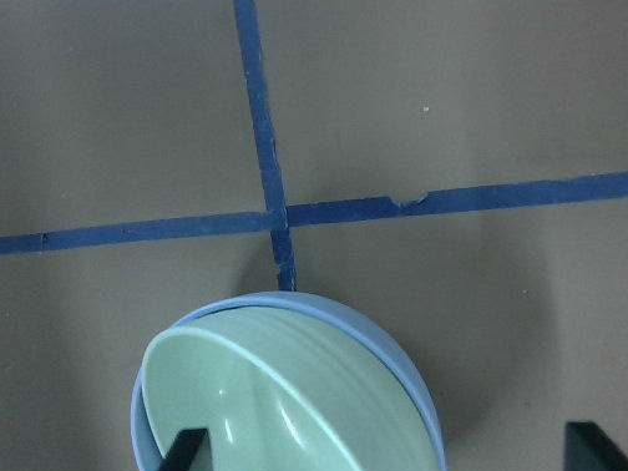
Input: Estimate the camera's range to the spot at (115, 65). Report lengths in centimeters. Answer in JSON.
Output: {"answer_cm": 28.2}
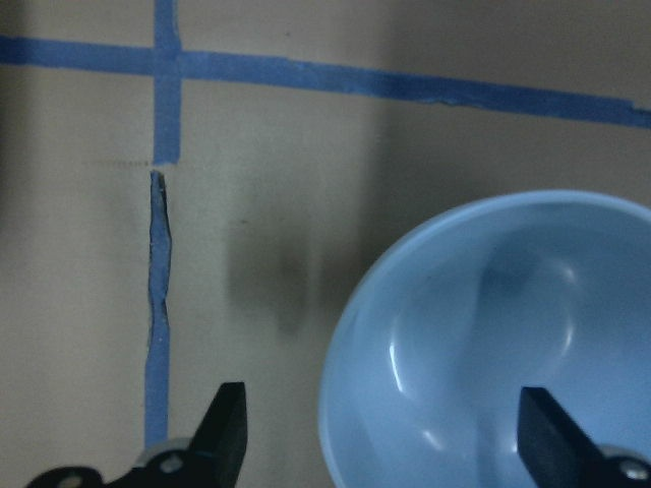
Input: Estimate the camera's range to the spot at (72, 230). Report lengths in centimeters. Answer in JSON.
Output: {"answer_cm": 19.1}
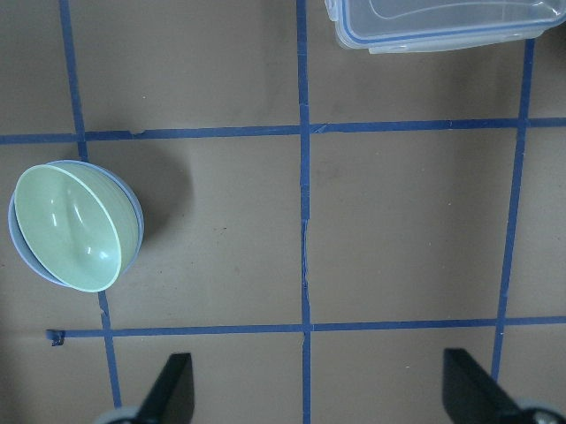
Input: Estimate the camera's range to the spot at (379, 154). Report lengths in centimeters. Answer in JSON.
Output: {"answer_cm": 45.5}
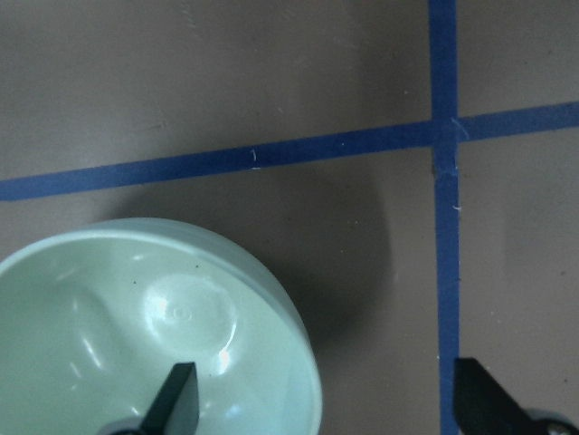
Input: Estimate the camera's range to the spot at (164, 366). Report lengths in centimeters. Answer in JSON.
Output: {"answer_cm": 21.5}
